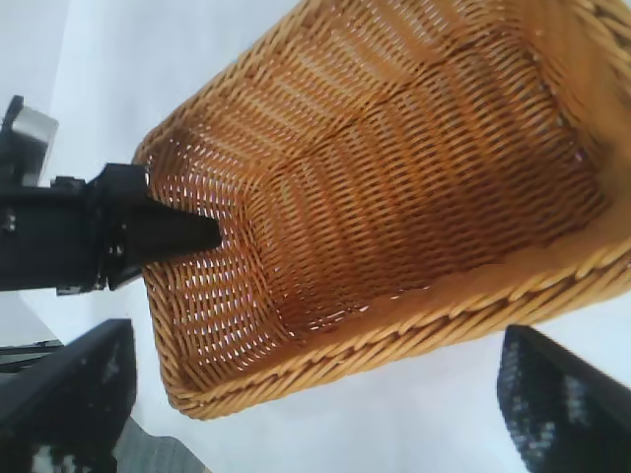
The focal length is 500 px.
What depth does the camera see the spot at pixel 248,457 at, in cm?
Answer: 38.7 cm
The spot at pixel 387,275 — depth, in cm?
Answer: 31.3 cm
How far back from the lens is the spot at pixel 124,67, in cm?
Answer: 53.1 cm
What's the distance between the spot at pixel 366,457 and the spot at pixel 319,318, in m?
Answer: 0.091 m
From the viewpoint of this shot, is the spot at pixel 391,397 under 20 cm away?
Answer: no
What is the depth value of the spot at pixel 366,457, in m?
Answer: 0.324 m
